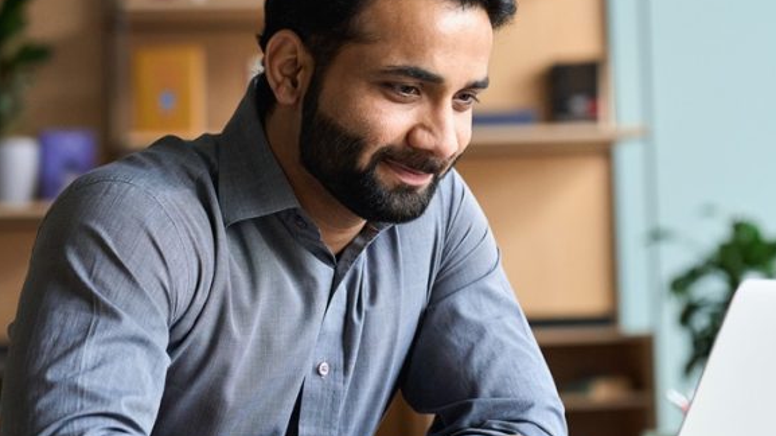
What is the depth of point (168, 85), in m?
4.418
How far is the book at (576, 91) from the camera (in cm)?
454.3
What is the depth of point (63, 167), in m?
4.410
